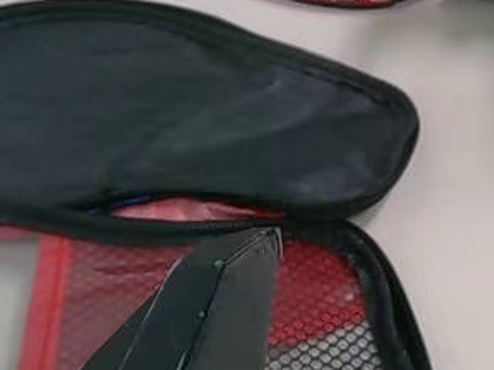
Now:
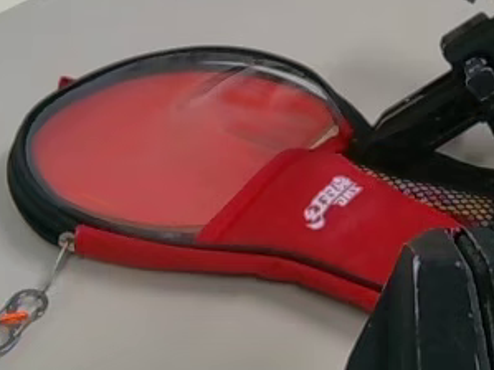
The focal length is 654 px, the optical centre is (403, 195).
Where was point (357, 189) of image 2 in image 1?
moved
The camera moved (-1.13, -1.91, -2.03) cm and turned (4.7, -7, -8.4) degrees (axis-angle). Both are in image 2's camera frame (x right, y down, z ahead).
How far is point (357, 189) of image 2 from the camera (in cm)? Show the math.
In image 1: it moved, so can't triangulate
Depth by eye: about 30.2 cm
